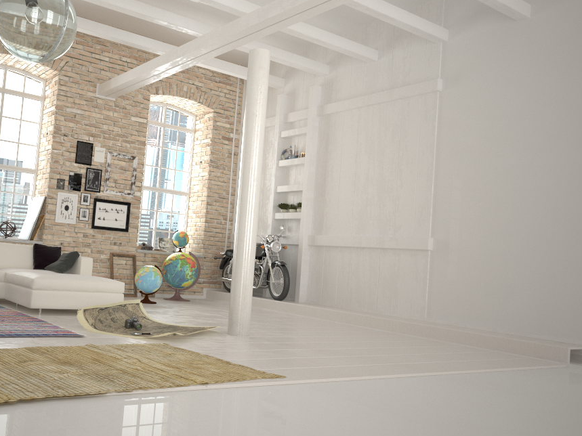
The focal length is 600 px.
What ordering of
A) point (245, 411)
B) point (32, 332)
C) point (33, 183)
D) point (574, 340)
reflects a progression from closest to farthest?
1. point (245, 411)
2. point (32, 332)
3. point (574, 340)
4. point (33, 183)

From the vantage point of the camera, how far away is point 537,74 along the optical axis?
788 centimetres

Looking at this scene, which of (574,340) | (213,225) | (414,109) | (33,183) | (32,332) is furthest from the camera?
(213,225)

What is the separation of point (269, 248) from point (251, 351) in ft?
17.5

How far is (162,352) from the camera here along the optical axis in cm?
478

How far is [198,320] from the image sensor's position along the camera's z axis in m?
7.54

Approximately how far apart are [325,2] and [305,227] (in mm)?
4751

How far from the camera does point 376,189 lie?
9.54 meters

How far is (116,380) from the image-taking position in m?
3.57

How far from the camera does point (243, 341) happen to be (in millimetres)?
5971

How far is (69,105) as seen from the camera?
9.89m

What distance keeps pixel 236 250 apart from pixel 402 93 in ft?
13.8

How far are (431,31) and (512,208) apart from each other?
2.67 meters

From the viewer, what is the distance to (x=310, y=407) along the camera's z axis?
3547 millimetres

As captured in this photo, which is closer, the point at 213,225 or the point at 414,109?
the point at 414,109

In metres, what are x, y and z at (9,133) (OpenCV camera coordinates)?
(-4.83, -1.46, 9.86)

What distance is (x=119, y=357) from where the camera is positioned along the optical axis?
434cm

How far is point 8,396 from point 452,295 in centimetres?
655

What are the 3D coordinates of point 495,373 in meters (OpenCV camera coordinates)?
(1.80, 1.39, 5.70)

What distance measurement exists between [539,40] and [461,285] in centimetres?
318

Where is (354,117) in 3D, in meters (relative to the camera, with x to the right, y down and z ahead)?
(1.00, -1.63, 10.05)

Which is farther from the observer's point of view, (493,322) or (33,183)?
(33,183)

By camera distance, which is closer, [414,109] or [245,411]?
[245,411]
